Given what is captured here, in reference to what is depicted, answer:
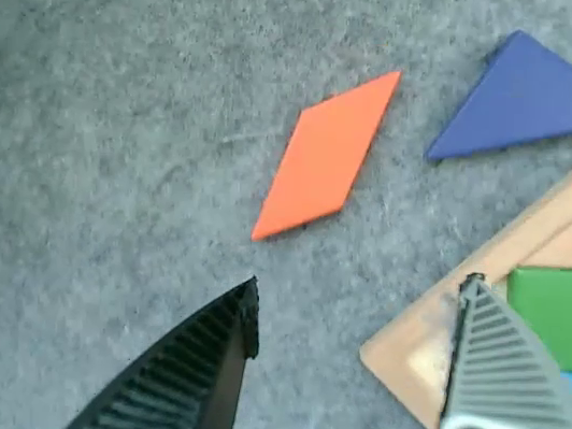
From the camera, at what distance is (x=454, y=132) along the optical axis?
0.156 metres

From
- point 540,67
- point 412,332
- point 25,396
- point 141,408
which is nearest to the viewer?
point 141,408

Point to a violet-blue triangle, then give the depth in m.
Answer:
(530, 98), 0.152 m

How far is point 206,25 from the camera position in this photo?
0.564ft

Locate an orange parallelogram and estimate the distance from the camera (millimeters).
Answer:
(329,154), 163 millimeters

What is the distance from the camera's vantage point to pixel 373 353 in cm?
17.3

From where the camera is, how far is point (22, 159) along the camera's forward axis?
0.189m

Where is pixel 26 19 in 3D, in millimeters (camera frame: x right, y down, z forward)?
(-96, -72, 181)

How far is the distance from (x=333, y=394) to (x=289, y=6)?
142 millimetres

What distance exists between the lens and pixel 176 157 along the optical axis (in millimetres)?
180

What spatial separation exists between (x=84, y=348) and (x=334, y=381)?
102mm

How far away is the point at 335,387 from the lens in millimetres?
186

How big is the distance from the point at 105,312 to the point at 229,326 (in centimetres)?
10.0

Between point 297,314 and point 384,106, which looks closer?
point 384,106

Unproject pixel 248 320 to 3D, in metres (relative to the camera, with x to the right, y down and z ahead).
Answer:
(-0.009, 0.027, 0.121)

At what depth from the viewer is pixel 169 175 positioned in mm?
182

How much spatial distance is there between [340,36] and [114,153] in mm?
93

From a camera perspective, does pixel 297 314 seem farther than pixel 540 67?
Yes

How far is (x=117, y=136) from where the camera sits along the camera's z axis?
182 mm
